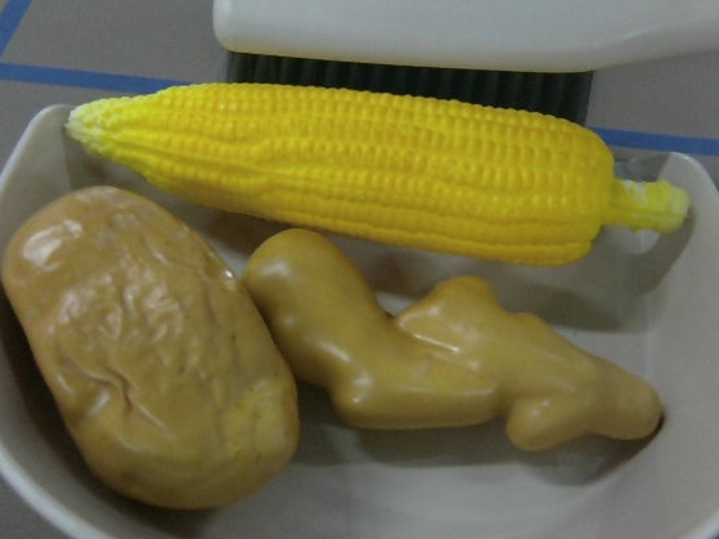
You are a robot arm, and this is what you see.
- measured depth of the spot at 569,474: 19 cm.
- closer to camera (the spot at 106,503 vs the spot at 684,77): The spot at 106,503.
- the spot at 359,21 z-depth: 19 cm.
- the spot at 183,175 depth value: 18 cm.
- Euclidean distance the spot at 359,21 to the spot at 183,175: 7 cm.
